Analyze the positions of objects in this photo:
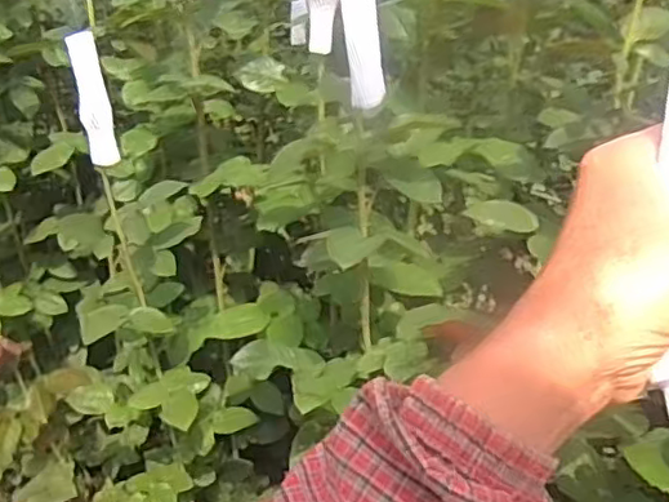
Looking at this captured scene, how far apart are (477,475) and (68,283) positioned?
0.845 meters

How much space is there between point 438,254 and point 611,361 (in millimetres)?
472

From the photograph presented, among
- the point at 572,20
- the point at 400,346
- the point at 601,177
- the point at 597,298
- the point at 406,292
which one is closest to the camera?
the point at 597,298

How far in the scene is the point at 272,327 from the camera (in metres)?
0.631

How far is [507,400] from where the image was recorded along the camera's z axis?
278 millimetres

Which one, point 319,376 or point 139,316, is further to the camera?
point 139,316

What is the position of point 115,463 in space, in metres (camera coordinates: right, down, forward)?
(-0.327, 0.318, 1.058)

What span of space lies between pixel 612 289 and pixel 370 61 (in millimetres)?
194

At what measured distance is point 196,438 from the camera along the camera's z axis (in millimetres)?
753

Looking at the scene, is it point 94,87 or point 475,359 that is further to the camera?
point 94,87

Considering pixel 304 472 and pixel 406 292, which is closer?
pixel 304 472

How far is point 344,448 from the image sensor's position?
0.944ft

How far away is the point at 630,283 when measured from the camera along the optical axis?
10.64 inches

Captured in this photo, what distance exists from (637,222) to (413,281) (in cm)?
29.8

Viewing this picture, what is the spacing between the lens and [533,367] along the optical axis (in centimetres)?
27.7

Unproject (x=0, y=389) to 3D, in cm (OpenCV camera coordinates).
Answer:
(-50.5, 20.9, 105.2)

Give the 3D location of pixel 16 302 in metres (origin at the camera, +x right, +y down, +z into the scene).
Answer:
(-0.410, 0.067, 0.897)

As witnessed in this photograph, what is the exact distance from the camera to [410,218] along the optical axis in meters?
0.725

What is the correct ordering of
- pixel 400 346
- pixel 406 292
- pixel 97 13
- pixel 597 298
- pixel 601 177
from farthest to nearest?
pixel 97 13, pixel 406 292, pixel 400 346, pixel 601 177, pixel 597 298

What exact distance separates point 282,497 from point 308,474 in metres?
0.019

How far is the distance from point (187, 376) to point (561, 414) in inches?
18.51

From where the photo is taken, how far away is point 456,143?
2.193 ft

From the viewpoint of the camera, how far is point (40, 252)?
40.70 inches
